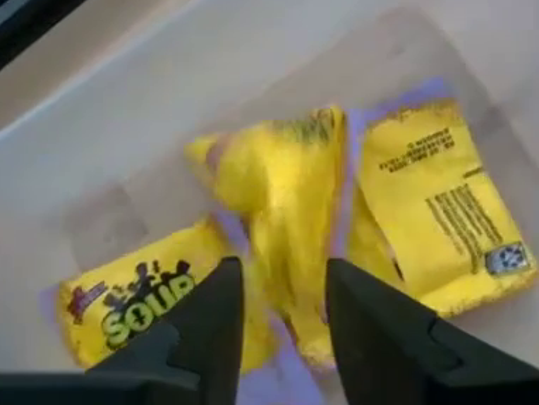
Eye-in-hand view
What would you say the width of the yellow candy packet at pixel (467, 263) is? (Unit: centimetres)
about 4.0cm
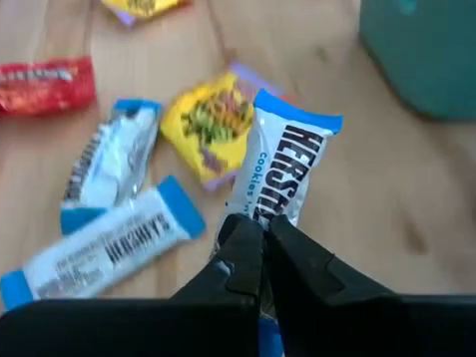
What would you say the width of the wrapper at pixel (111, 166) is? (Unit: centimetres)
about 3.4cm
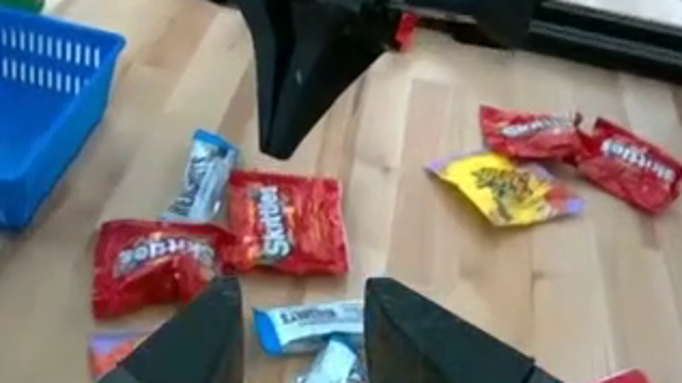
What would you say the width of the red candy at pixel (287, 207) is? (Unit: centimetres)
about 6.8cm
